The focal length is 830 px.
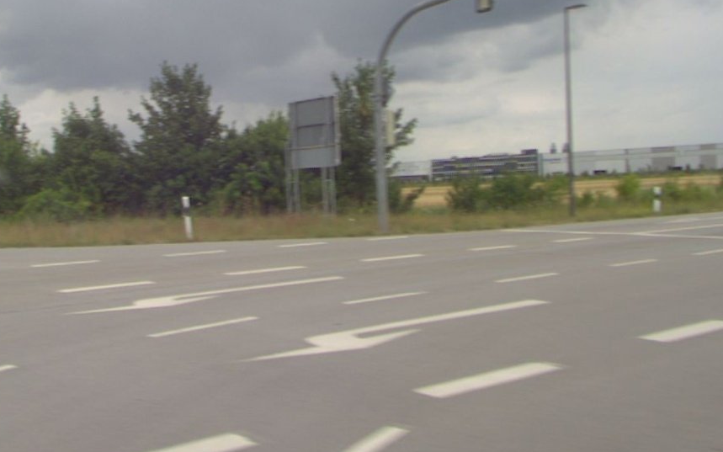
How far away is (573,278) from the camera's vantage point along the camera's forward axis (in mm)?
12735

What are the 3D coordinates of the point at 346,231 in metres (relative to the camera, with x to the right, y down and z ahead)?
(-0.45, 0.13, 22.12)

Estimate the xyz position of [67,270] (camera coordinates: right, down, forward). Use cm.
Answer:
(-491, 75, 1334)

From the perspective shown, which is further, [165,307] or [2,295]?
[2,295]

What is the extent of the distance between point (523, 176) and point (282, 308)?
2952cm

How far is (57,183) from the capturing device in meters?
32.9

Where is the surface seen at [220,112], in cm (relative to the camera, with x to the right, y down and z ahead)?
(-611, -472, 3529)

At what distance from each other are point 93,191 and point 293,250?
56.6ft

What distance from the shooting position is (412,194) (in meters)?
33.8

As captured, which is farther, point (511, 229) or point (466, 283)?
point (511, 229)

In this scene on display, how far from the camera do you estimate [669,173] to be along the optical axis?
47.2m

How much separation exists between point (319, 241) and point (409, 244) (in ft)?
7.62

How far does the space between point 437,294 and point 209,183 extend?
2452 centimetres

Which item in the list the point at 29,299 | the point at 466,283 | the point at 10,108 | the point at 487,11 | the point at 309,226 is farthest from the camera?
the point at 10,108

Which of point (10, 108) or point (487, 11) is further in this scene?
point (10, 108)

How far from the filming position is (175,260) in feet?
49.7

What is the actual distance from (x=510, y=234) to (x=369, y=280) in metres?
11.0

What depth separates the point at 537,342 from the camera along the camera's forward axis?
7.74m

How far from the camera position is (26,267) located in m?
13.9

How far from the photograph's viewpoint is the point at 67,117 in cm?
3390

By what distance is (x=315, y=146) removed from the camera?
25292 mm

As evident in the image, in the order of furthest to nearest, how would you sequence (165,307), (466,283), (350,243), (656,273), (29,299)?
(350,243) → (656,273) → (466,283) → (29,299) → (165,307)

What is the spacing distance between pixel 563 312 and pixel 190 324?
13.2 feet
